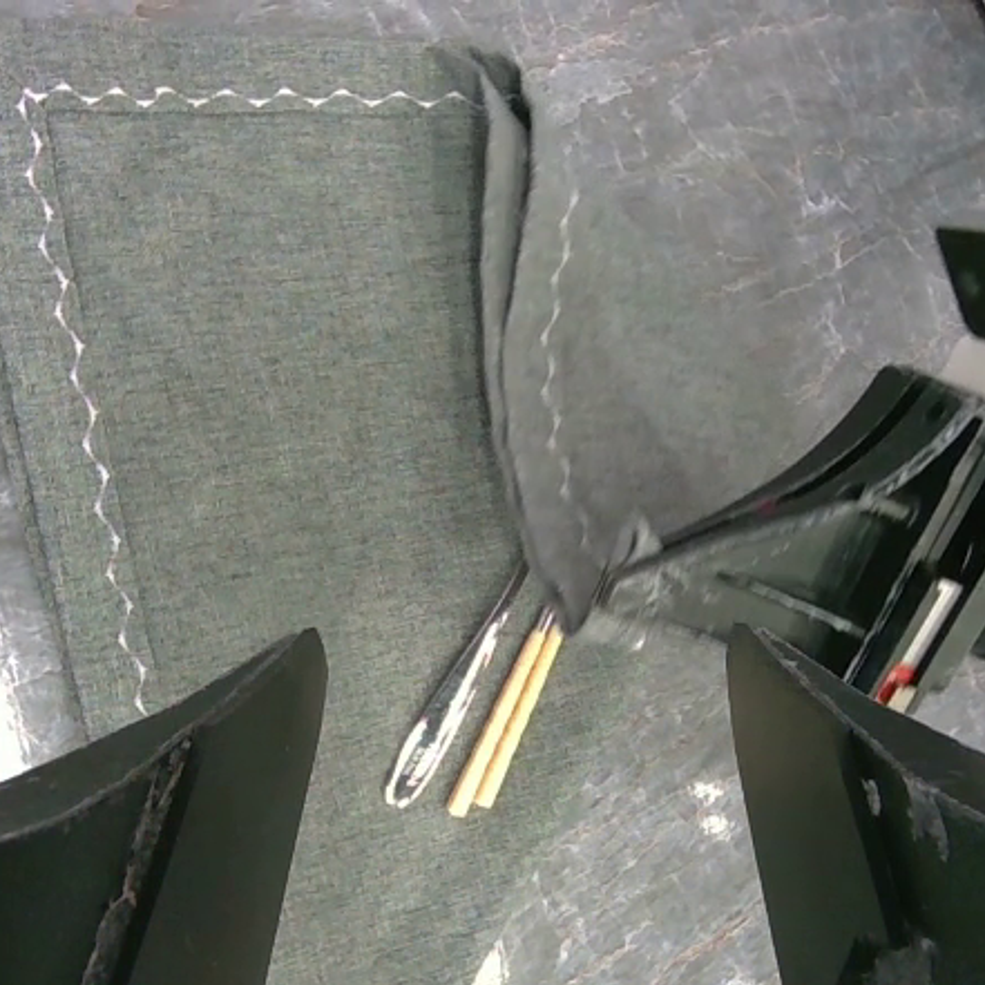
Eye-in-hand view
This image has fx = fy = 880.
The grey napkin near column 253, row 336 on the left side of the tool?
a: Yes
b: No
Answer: a
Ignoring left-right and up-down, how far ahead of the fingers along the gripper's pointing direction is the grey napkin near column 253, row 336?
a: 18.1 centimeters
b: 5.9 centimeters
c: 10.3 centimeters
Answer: a
